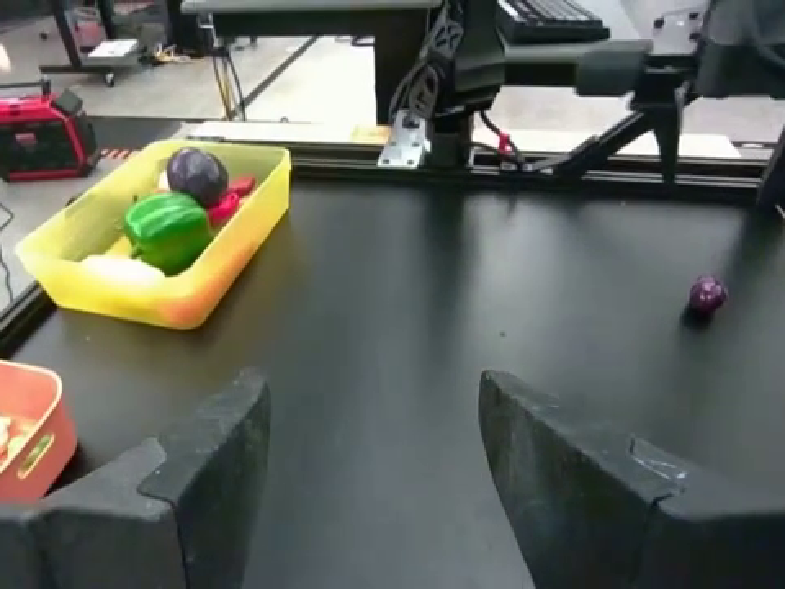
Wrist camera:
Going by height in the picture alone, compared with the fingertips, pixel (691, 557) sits lower.
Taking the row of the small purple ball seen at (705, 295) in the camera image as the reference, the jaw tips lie below it.
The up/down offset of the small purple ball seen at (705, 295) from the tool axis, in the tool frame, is 8.8cm down.
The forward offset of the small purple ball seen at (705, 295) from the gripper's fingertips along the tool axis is 31.0cm.
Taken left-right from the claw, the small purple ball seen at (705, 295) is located 29.8cm right.
